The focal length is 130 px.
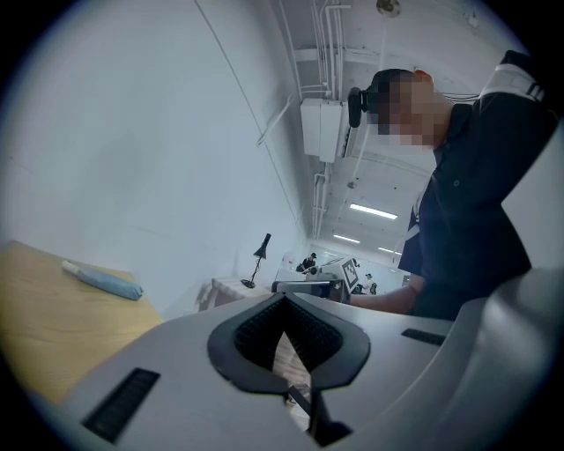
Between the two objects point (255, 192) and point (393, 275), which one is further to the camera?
point (393, 275)

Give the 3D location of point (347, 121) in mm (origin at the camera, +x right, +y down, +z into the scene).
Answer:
(842, -1339, 1361)

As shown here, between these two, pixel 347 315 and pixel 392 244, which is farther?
pixel 392 244

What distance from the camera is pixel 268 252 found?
220.3cm

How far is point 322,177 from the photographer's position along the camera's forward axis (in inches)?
101.32

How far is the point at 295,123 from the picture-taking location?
1855 mm

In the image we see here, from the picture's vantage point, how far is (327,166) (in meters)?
2.198

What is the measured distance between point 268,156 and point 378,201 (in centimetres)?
384.6

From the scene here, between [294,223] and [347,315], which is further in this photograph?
[294,223]

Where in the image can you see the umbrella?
(101, 280)

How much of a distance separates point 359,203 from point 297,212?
2.394 metres

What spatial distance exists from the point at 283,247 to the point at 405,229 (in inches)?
200.96

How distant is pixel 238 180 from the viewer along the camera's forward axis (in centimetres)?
110.7

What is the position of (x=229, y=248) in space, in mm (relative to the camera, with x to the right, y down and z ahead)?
(-511, 225, 1237)

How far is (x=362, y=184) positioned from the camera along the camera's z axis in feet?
10.769

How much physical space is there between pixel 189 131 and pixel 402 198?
15.229 ft

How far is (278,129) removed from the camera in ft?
4.727

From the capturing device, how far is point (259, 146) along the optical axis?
4.054ft
